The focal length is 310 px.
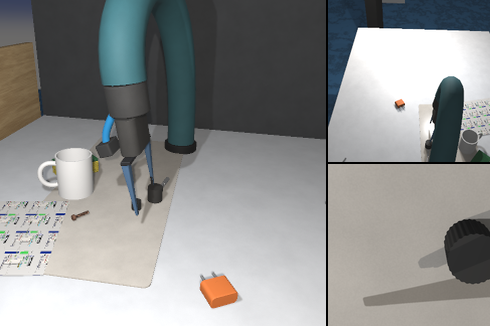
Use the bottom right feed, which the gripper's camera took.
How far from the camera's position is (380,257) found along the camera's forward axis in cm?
12.7

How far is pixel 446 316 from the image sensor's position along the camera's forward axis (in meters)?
0.136

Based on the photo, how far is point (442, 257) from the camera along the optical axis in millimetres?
126

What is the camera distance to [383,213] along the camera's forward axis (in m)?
0.121

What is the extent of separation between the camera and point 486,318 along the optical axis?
0.444ft

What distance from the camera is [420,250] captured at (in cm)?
12.6

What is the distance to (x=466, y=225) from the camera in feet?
0.367

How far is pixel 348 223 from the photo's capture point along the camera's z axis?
0.123 meters

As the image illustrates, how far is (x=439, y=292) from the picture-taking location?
0.432 feet

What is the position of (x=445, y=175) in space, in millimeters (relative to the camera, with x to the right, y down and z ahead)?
(14, -26, 115)
